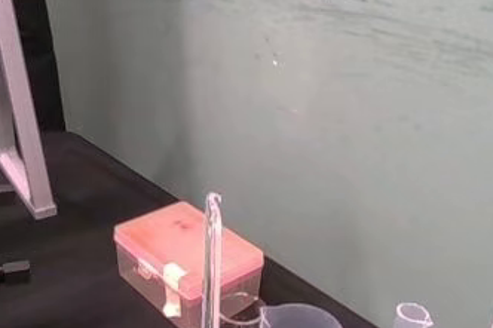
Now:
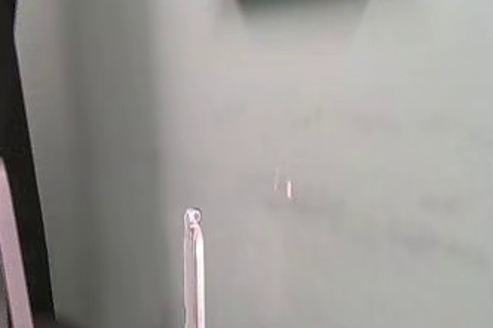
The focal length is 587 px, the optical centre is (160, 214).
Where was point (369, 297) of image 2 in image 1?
[403, 116]
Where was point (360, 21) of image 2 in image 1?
out of view
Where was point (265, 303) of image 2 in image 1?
[287, 122]
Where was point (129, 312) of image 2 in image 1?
[144, 132]
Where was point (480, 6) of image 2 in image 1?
out of view
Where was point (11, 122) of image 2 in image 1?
out of view
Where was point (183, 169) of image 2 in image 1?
out of view
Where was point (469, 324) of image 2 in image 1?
out of view
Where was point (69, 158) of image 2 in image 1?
out of view
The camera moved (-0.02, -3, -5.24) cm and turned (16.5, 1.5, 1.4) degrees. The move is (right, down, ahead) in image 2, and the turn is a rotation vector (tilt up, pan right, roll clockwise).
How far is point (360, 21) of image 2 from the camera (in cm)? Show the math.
Same point in image 1: out of view, so can't triangulate
Depth ~ 70.8 cm
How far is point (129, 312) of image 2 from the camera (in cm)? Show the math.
Same point in image 1: (144, 132)
Lens distortion: small
Without the rotation = (144, 132) rotated by (-16.5, -1.5, -1.4) degrees = (129, 303)
Shift in y = 303 - 312 = -9 px, too small to triangulate
Depth ~ 130.7 cm
